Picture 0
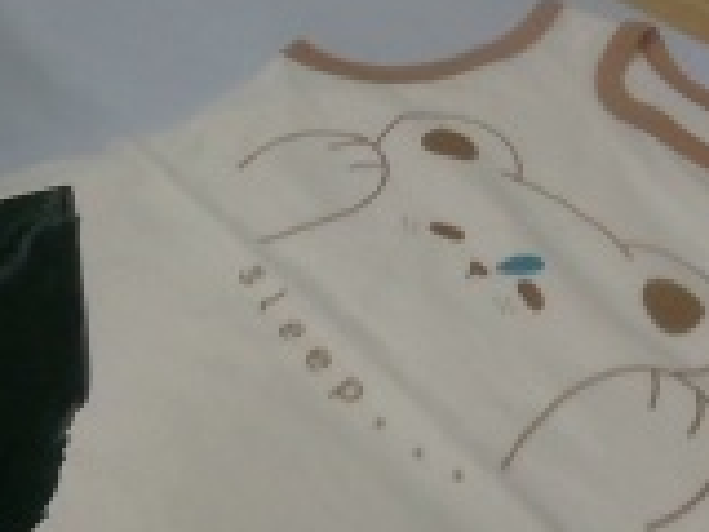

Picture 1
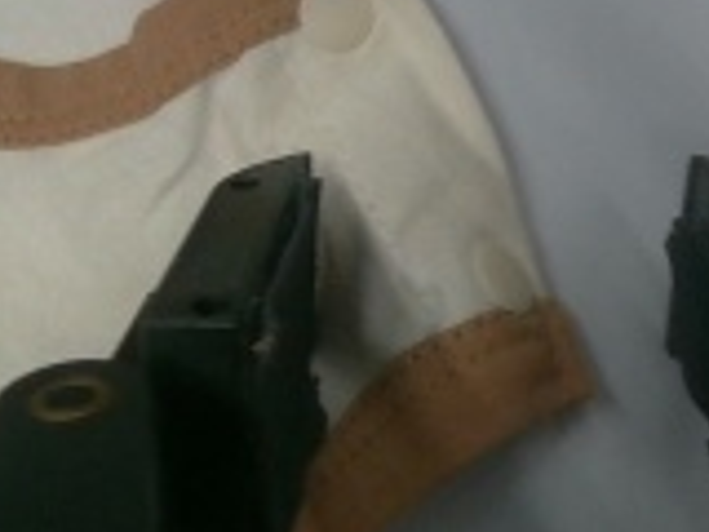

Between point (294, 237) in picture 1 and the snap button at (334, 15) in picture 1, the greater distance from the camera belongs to the snap button at (334, 15) in picture 1.
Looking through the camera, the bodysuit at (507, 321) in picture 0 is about 32.0 centimetres away.
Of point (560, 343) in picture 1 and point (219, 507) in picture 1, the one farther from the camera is point (560, 343) in picture 1.
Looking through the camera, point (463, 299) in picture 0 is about 32.7 centimetres away.
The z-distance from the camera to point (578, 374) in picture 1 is 10.4 centimetres.
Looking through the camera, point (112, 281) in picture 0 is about 32.7 centimetres away.
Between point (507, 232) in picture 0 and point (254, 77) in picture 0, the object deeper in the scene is point (254, 77) in picture 0.
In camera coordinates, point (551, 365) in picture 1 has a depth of 10.5 centimetres.
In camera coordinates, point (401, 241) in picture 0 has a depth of 34.7 centimetres.
